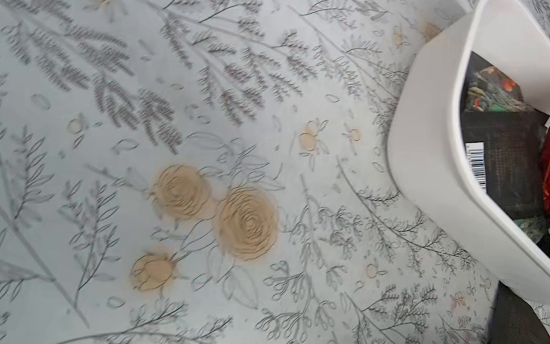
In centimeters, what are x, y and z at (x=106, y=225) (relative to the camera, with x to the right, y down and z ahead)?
(-8.0, 2.4, 15.7)

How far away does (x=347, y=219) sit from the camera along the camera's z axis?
228mm

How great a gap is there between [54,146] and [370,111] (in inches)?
7.96

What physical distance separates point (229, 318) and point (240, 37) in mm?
155

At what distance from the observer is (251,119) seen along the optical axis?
0.673 feet

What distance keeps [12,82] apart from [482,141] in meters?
0.29

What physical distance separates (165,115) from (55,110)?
0.05 m

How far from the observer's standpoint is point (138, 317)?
0.16 m

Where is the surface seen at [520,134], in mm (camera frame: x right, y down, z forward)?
(190, -27, 266)

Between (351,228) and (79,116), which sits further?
(351,228)

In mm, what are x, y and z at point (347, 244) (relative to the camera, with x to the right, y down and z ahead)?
(48, 45, 224)

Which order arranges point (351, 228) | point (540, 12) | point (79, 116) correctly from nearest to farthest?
point (79, 116), point (351, 228), point (540, 12)

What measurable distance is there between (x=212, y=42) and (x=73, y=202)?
0.366 ft

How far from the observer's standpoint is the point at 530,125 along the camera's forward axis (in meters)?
0.27

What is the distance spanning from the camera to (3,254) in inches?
5.38

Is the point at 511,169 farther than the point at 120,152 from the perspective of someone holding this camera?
Yes

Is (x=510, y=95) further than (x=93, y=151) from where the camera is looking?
Yes

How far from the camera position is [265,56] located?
0.22 metres

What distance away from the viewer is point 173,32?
0.19m

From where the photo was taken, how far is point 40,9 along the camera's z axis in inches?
6.29

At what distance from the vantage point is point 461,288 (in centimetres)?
27.4

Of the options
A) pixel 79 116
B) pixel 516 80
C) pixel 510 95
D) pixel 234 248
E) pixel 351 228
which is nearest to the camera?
pixel 79 116

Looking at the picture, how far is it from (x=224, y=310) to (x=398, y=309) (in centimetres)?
13.0
